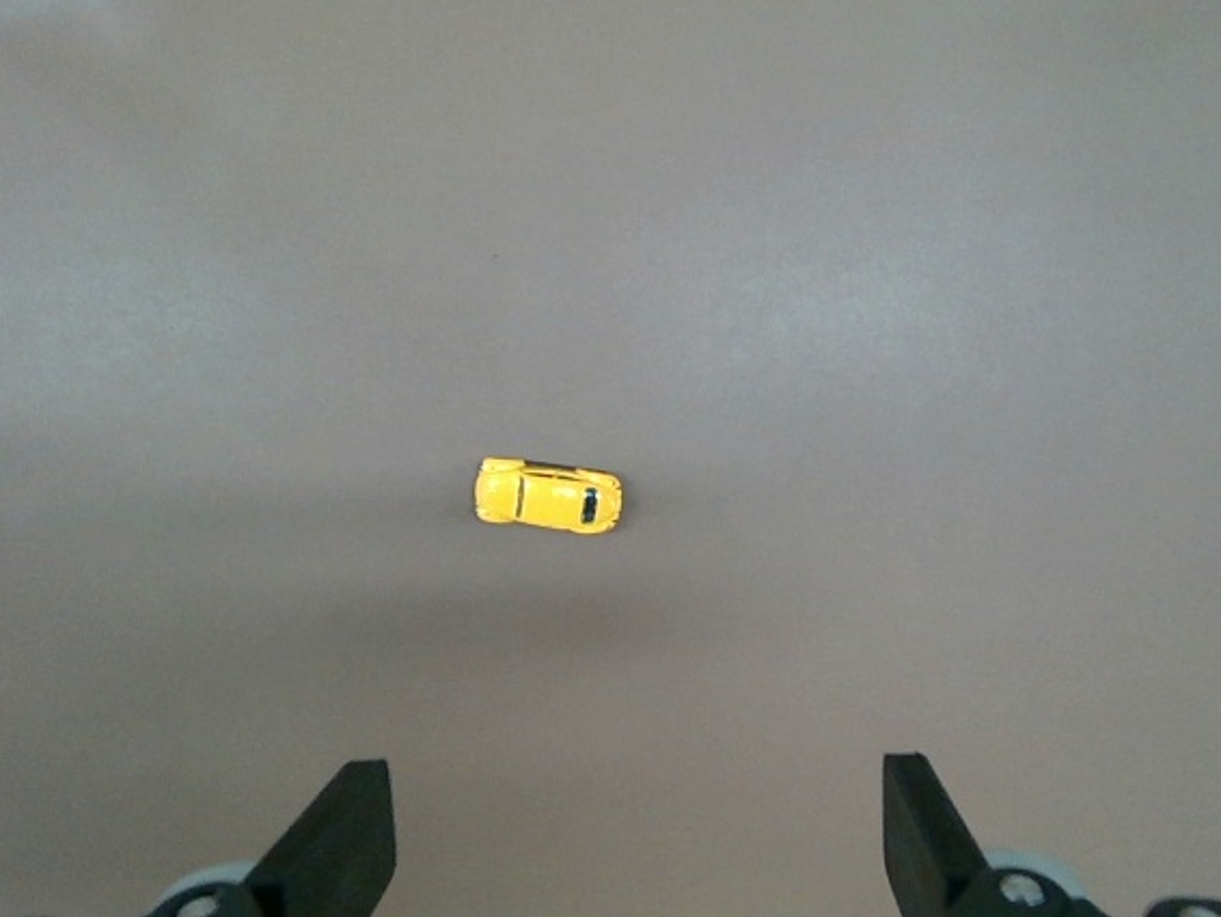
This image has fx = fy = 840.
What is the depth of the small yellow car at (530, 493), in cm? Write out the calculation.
Real size ≈ 10.3 cm
Endpoints: (475, 487), (620, 505)
Size in pixels = √((620 − 475)² + (505 − 487)²) = 146 px
Depth = focal length × real size / size in pixels = 840 × 10.3 / 146 = 59.3 cm
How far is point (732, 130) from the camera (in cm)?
59.2
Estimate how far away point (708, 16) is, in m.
0.585
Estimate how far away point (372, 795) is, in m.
0.152
